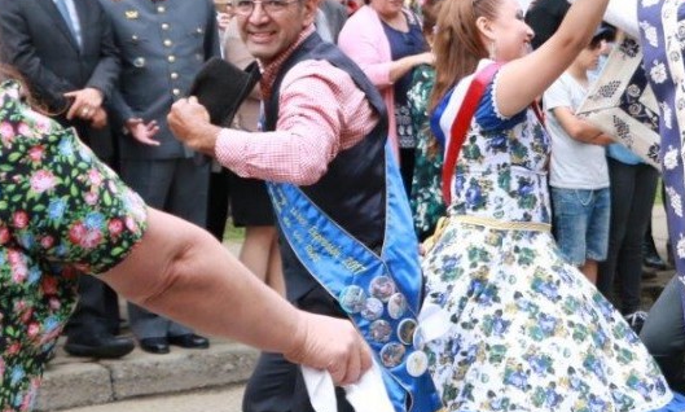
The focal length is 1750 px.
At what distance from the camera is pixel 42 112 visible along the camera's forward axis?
7.95 feet

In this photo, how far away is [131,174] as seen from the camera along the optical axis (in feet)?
26.4

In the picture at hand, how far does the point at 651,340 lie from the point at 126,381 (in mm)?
3033

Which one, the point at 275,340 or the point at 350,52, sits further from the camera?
the point at 350,52

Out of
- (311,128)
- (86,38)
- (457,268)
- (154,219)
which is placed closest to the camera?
(154,219)

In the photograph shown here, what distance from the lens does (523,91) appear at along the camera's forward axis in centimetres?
500

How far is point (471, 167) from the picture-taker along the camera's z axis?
5.24m

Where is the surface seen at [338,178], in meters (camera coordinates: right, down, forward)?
(-0.01, -0.07, 4.43)

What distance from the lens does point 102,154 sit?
26.0 ft

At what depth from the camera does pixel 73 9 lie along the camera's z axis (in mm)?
7891

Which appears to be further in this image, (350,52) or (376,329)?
(350,52)

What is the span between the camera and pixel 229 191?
859 centimetres

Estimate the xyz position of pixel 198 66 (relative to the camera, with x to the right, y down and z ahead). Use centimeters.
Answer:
(-67, -65, 813)

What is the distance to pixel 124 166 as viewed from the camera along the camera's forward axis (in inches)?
317

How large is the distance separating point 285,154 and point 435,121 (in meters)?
1.30

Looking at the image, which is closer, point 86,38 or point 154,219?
point 154,219

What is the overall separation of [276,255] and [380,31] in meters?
1.42

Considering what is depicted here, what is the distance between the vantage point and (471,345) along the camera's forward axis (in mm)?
4961

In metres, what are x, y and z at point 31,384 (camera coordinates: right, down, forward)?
(-0.42, 0.24, 2.40)

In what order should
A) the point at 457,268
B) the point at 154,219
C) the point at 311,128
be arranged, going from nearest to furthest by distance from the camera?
1. the point at 154,219
2. the point at 311,128
3. the point at 457,268

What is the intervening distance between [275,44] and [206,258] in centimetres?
215

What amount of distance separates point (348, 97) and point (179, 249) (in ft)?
6.65

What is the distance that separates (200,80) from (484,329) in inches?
44.9
